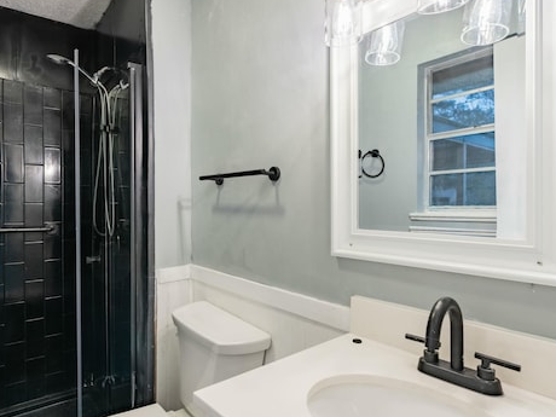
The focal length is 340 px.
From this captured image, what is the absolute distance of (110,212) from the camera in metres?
1.60

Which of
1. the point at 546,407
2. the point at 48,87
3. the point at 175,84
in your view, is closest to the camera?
the point at 546,407

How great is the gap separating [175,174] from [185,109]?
1.04 feet

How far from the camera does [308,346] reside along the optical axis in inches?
43.1

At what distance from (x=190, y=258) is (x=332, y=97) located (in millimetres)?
990

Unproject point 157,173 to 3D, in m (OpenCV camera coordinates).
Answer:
(-0.54, -0.16, 1.50)

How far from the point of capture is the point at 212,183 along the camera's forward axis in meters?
1.52

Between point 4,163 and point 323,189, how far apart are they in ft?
5.76

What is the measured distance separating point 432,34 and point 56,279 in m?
2.12

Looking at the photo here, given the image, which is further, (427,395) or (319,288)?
(319,288)

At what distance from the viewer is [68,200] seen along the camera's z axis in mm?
1915

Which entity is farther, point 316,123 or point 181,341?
point 181,341

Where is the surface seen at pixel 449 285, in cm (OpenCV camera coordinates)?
(38, 18, 81)

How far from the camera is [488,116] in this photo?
792mm

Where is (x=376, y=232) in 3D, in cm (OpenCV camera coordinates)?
(26, 7, 95)

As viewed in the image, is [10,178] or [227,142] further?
[10,178]

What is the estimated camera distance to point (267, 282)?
1.25m

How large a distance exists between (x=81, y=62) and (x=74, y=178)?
0.64 metres

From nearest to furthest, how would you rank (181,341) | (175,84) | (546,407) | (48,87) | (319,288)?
(546,407) → (319,288) → (181,341) → (175,84) → (48,87)

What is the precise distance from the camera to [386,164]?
0.96 m

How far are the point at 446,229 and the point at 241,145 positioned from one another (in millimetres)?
818

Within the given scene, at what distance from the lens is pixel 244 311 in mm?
1324

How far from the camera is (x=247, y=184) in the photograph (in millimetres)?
1350
